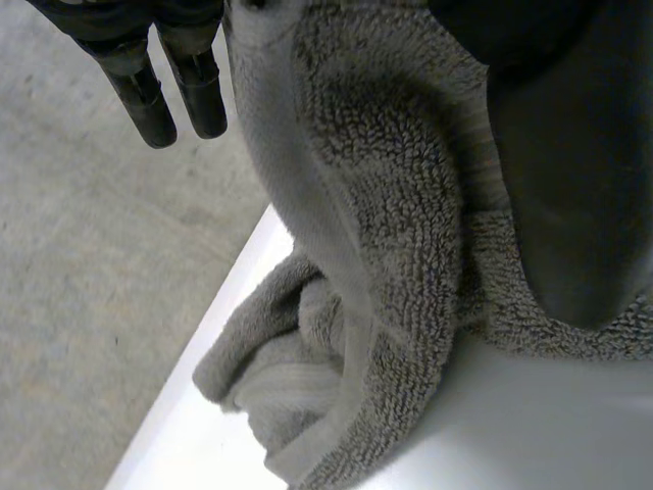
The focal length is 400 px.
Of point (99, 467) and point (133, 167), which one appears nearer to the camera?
point (99, 467)

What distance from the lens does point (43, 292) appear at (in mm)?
588

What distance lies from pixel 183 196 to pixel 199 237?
0.078 m

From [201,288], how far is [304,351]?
0.483 meters

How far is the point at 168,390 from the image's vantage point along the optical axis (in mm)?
604

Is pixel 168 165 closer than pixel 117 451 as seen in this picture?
No

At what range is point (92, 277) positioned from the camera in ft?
2.044

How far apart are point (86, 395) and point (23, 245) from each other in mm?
241

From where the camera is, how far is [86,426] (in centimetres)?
59.0

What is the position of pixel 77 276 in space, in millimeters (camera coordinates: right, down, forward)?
(-386, 43, 613)

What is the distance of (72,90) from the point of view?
64.9 centimetres

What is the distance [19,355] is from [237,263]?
0.339m

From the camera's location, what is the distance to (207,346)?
1.877ft

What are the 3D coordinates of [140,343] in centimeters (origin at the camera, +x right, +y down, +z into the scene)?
(-30.2, 15.3, 64.2)

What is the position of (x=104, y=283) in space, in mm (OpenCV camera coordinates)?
(-353, 55, 630)

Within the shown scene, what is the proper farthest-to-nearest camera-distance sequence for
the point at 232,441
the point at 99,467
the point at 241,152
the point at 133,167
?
the point at 241,152, the point at 133,167, the point at 99,467, the point at 232,441

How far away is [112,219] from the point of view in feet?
2.131

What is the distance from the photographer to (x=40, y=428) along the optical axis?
563 millimetres

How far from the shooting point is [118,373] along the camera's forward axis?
24.43 inches

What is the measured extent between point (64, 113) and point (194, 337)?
418 millimetres

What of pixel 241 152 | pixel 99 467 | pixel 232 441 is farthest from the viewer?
pixel 241 152

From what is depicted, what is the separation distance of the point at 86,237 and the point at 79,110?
211 millimetres

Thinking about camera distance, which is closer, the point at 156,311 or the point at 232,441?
the point at 232,441
